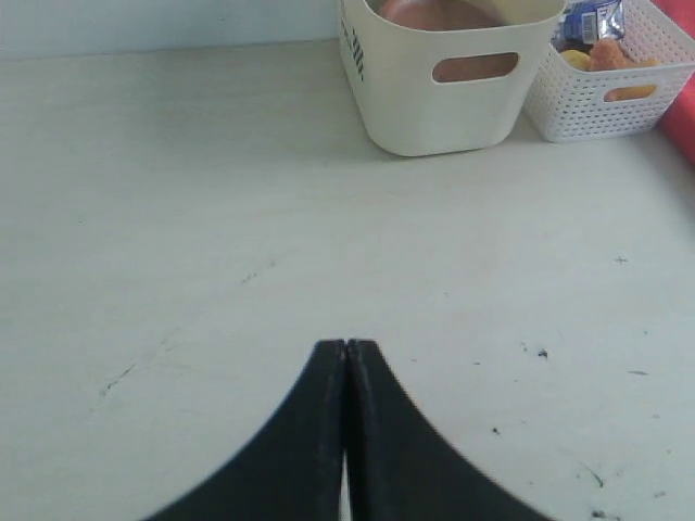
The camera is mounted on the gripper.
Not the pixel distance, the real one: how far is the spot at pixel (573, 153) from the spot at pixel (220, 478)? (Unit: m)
0.552
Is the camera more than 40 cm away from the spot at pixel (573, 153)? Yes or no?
Yes
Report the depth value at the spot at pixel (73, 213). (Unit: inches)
19.2
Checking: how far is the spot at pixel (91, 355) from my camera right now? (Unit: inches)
15.6
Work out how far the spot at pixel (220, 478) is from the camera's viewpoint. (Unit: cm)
6.6
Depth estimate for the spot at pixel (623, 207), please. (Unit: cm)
49.8
